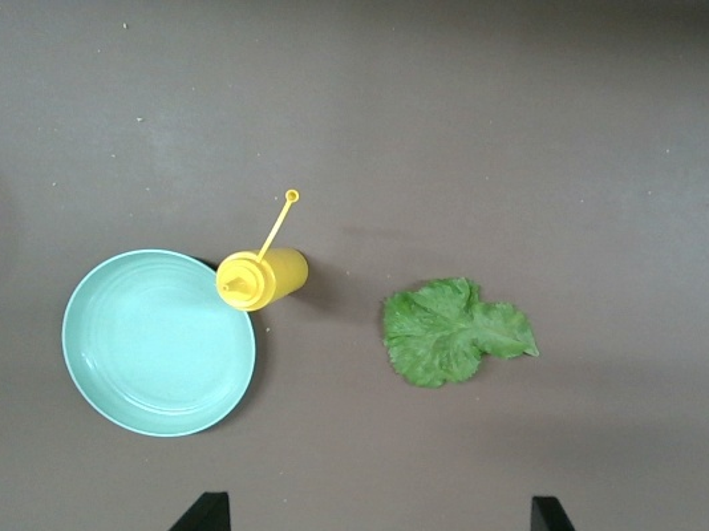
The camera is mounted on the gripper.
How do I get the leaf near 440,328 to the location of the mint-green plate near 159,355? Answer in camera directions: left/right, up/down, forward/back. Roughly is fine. 0.30 m left, then 0.03 m down, then 0.00 m forward
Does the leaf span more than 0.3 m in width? No
